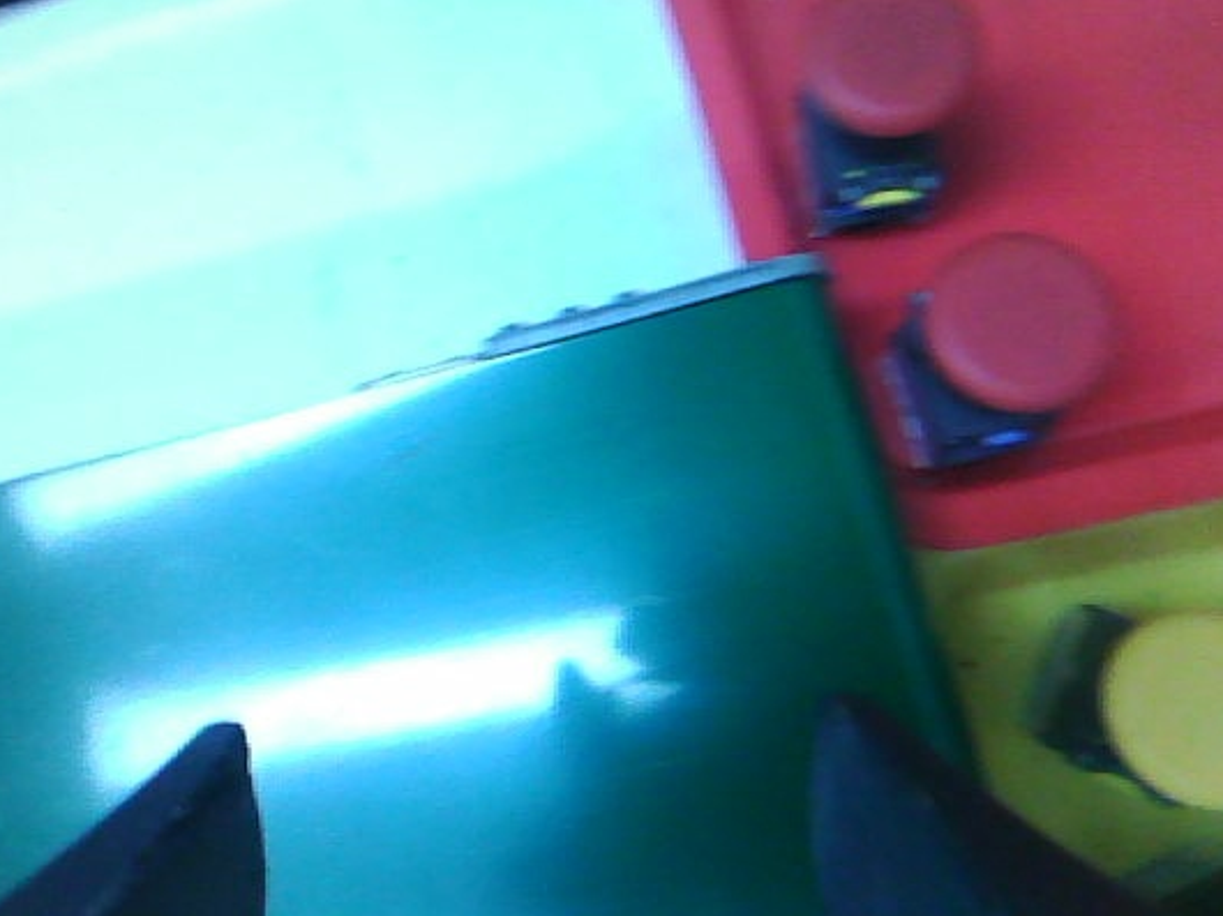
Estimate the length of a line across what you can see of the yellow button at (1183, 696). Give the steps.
Real span ~ 3.6 cm
Endpoints: (1183, 614), (1183, 804)
Span in the image = 804 - 614 = 190 px
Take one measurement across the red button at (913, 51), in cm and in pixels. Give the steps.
Real span ~ 3.5 cm
Endpoints: (806, 51), (974, 51)
Span in the image = 974 - 806 = 168 px
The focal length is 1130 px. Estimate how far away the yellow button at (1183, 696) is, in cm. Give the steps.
Distance = focal length * real span / span in the image = 1130 * 3.6 / 190 = 21.4 cm
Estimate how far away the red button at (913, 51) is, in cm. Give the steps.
Distance = focal length * real span / span in the image = 1130 * 3.5 / 168 = 23.5 cm
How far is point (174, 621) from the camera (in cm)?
26.3
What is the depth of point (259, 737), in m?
0.26
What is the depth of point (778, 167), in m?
0.31
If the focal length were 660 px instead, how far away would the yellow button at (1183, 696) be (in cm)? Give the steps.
Distance = focal length * real span / span in the image = 660 * 3.6 / 190 = 12.5 cm
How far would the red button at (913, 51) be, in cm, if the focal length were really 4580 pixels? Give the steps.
Distance = focal length * real span / span in the image = 4580 * 3.5 / 168 = 95.4 cm
